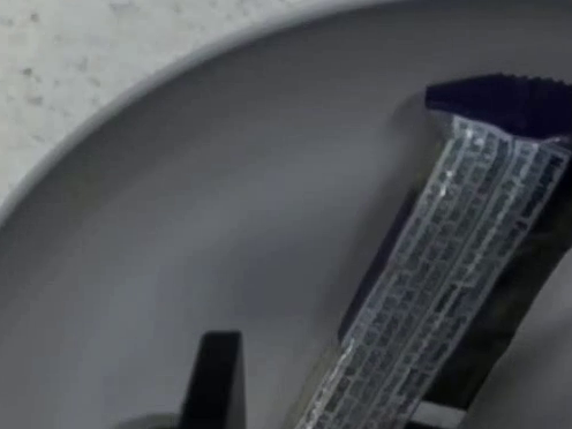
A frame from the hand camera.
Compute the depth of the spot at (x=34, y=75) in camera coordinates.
Roughly 18.6 cm
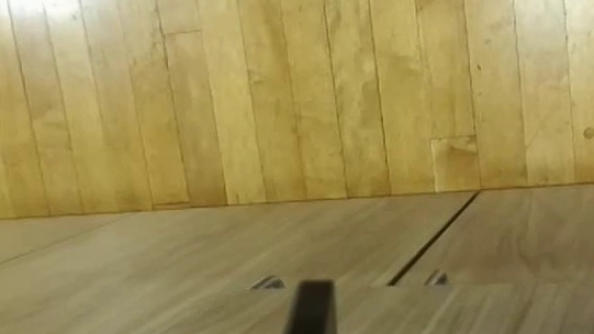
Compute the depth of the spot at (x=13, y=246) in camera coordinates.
Roughly 94.4 cm
